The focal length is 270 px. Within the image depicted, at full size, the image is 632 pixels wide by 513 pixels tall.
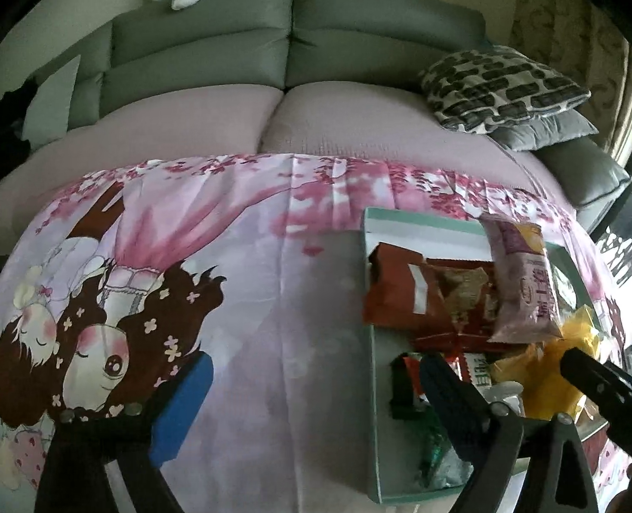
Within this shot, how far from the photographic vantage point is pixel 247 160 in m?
0.335

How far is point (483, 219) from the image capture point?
0.175 metres

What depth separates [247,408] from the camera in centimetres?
14.6

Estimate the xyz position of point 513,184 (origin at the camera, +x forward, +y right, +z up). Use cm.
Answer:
(39.2, 38.0, 15.0)

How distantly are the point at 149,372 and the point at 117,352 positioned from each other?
0.039 metres

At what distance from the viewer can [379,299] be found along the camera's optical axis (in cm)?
16.2

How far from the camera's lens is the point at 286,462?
4.88 inches

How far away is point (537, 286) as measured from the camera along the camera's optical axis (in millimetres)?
126

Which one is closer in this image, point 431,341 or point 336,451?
point 336,451

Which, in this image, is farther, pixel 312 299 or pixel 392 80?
pixel 392 80

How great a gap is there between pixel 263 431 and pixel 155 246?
197 mm

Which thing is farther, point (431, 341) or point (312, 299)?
point (312, 299)

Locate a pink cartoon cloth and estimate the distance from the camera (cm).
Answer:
(272, 308), 19.5 cm

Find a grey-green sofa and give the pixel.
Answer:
[229,50]

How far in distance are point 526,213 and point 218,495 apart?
51.0 centimetres

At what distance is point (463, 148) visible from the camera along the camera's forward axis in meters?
0.421

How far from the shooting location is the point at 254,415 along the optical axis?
143 mm

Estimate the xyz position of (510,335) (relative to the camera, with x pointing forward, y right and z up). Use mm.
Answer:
(129, 124, -47)

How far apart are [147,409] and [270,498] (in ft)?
0.361
